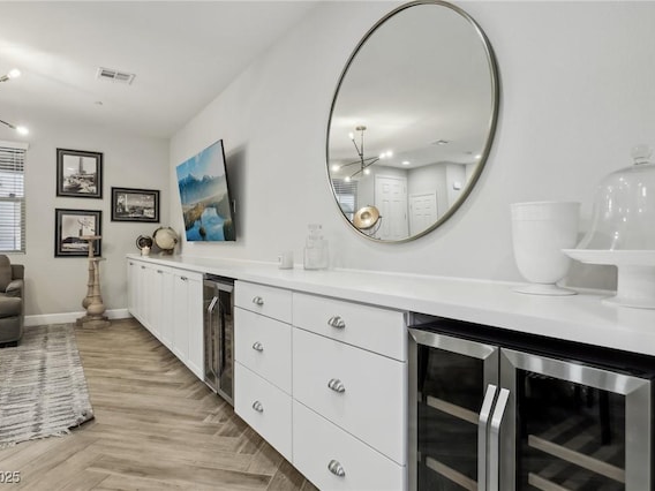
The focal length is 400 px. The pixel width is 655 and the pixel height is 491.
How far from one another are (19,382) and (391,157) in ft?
10.4

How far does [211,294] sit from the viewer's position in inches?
101

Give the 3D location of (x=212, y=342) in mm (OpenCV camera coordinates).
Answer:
(-744, 632, 2605)

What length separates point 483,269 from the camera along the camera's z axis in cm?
158

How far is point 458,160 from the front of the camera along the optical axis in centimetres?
168

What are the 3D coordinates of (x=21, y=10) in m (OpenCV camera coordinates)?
(-2.04, -1.56, 2.67)

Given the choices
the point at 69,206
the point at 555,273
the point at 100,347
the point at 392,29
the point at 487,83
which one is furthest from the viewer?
the point at 69,206

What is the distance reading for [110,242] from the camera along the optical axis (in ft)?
18.2

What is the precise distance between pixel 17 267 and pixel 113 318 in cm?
132

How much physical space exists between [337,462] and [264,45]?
9.70 feet

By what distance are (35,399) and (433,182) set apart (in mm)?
2884

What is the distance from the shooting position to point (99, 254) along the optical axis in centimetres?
546

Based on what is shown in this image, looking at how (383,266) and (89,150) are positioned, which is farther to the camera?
(89,150)

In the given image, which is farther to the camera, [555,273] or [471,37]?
[471,37]

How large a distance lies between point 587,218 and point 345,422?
1051 mm

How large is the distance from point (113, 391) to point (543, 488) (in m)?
2.82

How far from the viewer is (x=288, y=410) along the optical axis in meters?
1.76

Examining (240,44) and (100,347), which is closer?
(240,44)

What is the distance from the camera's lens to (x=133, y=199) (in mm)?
5691

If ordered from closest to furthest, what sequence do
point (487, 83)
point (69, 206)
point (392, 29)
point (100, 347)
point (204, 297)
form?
point (487, 83) → point (392, 29) → point (204, 297) → point (100, 347) → point (69, 206)

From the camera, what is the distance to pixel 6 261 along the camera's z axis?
4.55 metres

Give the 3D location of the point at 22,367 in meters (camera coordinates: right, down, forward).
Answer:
(-2.56, 1.02, 3.36)

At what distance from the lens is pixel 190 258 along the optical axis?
4475mm
